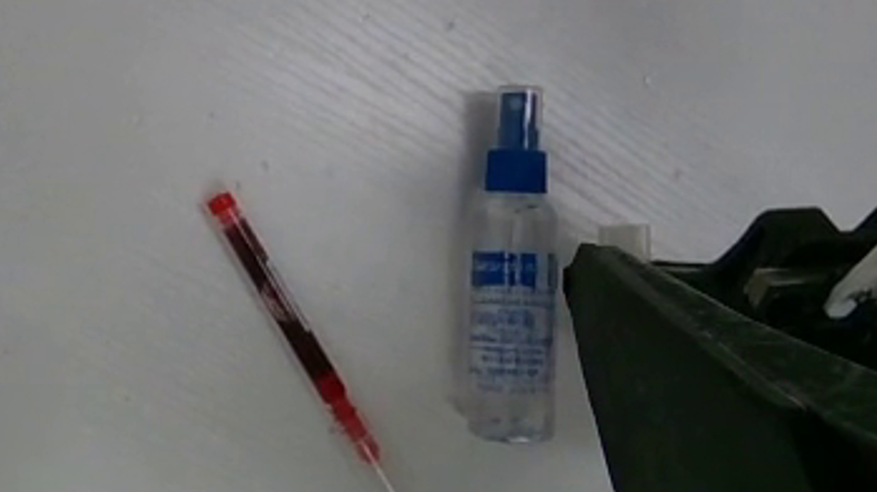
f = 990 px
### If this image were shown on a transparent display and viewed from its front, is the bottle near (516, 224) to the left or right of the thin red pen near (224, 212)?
right

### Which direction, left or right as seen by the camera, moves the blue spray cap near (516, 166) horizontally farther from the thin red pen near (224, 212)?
right

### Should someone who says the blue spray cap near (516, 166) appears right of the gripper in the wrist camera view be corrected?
no

